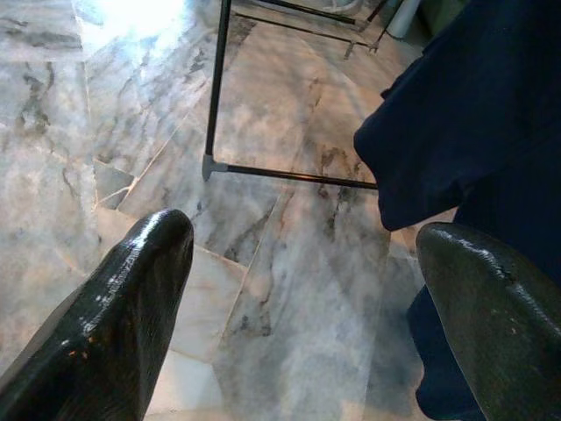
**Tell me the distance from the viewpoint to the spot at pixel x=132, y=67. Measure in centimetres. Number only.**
93.5

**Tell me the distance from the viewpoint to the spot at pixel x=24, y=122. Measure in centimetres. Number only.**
77.8

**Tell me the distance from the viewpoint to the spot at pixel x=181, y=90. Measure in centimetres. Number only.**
94.0

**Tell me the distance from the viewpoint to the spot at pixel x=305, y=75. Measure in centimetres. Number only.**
110.9

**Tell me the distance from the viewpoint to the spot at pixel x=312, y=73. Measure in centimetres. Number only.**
112.4

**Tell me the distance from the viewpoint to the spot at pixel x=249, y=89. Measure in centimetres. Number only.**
101.0

